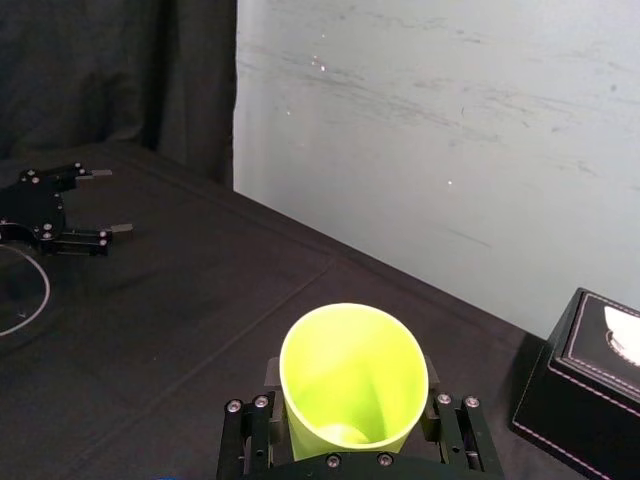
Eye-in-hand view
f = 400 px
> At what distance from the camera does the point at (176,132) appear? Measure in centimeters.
85.7 centimeters.
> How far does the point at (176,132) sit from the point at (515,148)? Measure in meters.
The distance is about 0.676 meters.
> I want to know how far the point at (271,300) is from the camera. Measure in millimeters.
The point at (271,300) sits about 461 millimeters away.
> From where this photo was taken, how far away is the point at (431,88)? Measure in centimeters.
Estimated at 67.3 centimeters.
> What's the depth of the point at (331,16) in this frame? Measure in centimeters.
About 73.9 centimeters from the camera.
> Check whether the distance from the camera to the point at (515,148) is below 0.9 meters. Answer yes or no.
yes
